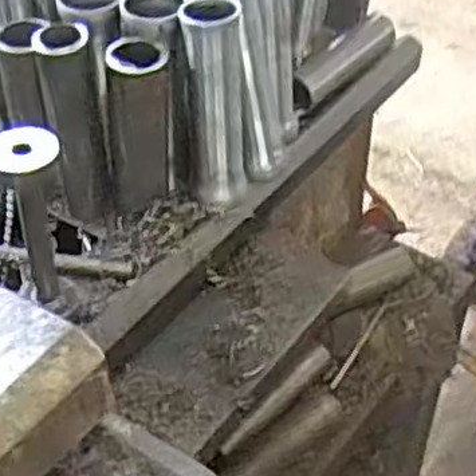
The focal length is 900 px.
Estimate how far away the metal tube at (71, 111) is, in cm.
78.6
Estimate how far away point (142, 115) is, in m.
0.77
